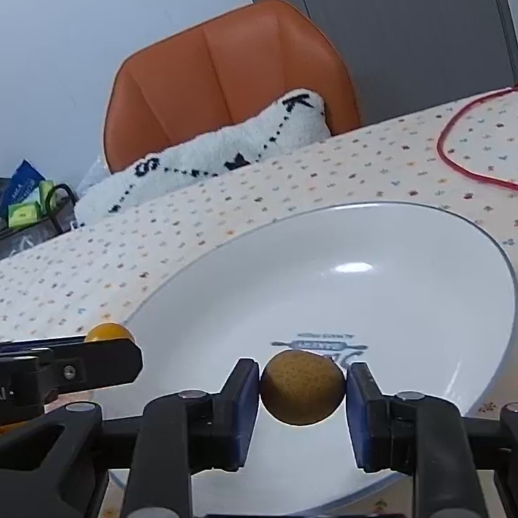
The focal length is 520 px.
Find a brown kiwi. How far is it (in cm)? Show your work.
Location: (300, 384)
Edge pixels: (293, 424), (311, 352)
Span in the image = √((311 − 293)² + (424 − 352)²) = 74 px
Physical span ≈ 2.0 cm
Depth = focal length × physical span / span in the image = 520 × 2.0 / 74 = 14.1 cm
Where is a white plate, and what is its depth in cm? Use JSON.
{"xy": [408, 290], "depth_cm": 26.4}
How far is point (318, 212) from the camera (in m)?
0.313
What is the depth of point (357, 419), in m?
0.104
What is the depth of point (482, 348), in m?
0.193
